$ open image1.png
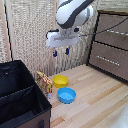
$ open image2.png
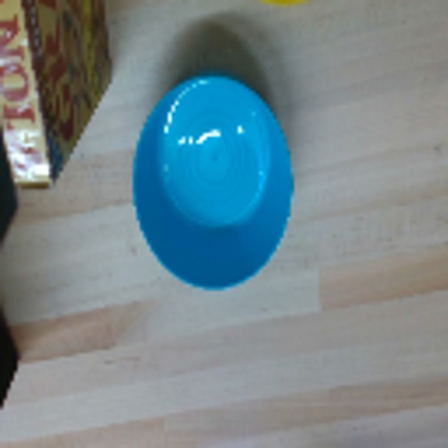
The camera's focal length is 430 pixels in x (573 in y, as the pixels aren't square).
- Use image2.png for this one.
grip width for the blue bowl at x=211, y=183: 11.9 cm
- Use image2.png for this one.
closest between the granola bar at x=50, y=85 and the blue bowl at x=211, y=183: The granola bar
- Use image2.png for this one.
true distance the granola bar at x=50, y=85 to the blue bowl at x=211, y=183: 15.1 cm
